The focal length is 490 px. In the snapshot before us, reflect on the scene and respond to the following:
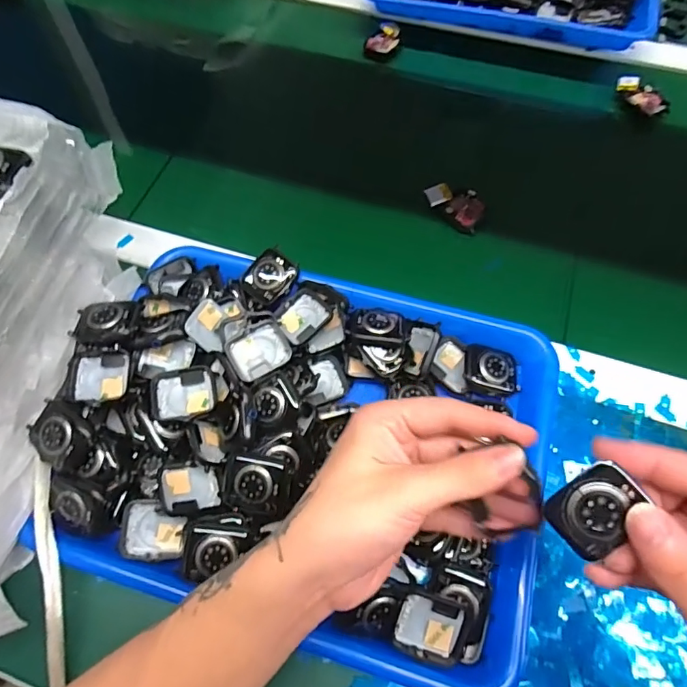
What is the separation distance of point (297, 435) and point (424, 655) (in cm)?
15.2

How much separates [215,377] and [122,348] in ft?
0.237

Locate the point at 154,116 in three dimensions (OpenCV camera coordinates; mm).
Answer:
(-381, -457, 980)

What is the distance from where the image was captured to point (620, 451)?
212mm

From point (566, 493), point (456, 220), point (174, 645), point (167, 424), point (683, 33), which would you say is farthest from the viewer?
point (683, 33)

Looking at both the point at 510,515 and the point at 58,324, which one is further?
the point at 58,324

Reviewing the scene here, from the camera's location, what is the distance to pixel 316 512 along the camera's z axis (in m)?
0.228

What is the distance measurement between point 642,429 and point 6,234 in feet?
1.448

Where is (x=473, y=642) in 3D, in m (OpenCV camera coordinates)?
(0.079, 0.183, 0.297)

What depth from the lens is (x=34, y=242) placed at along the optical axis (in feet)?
0.938

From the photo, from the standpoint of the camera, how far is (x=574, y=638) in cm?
30.7

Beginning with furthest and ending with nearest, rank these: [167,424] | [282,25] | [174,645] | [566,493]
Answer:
[282,25], [167,424], [174,645], [566,493]

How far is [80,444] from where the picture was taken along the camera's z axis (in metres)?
0.319

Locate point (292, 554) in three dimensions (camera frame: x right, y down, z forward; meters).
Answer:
(-0.023, 0.097, 0.224)

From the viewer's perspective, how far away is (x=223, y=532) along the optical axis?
30.6 cm

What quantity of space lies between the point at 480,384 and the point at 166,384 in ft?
0.744

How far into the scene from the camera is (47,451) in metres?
0.321

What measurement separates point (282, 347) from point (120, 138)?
82.2 cm

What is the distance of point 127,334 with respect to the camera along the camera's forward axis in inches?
13.65

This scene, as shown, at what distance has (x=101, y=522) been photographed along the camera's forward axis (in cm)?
32.7

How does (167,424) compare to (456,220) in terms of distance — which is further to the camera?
(456,220)

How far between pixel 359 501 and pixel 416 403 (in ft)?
0.197
